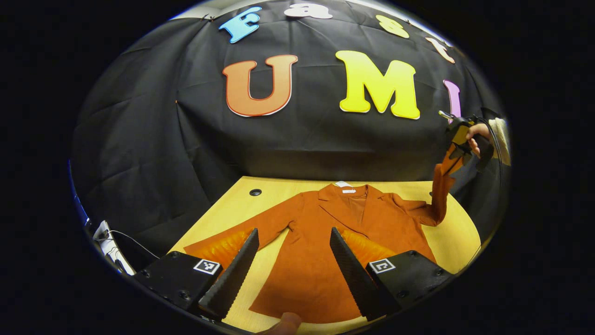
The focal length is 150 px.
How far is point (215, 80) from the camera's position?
0.466 metres

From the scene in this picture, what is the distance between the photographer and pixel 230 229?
1.288ft

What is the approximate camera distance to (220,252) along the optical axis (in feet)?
0.287

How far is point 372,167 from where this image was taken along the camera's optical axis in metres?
0.581

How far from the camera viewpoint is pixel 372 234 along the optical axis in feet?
1.149

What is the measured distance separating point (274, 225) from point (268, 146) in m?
0.344

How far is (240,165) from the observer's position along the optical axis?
2.302 feet

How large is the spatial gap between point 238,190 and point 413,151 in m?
0.801

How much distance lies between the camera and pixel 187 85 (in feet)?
1.457

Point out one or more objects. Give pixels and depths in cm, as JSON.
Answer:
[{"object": "white label", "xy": [344, 184], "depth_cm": 62.9}]

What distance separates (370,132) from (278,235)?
0.503m

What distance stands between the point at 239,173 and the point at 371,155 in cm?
64.3

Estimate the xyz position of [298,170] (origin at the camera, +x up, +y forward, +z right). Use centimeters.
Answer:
(0.1, 65.4, 0.9)

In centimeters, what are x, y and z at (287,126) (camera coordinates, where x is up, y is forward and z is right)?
(18.8, 53.7, -3.3)

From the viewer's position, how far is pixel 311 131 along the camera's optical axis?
0.532 metres

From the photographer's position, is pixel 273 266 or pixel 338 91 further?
pixel 338 91

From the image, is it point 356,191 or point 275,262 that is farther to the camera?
point 356,191

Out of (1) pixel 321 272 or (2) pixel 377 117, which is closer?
(1) pixel 321 272
